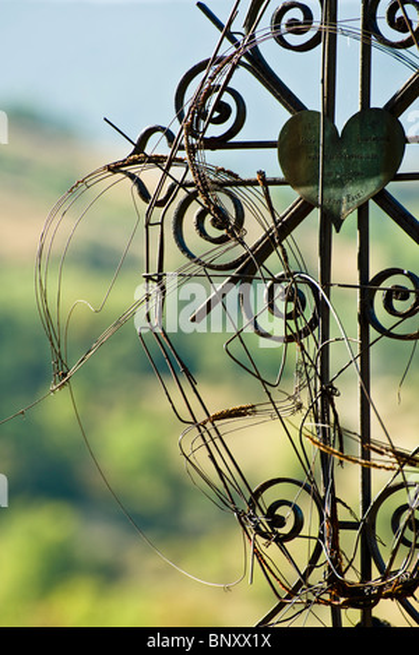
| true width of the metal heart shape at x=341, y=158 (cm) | 13.0 |
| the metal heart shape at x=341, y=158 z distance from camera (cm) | 139.5 |
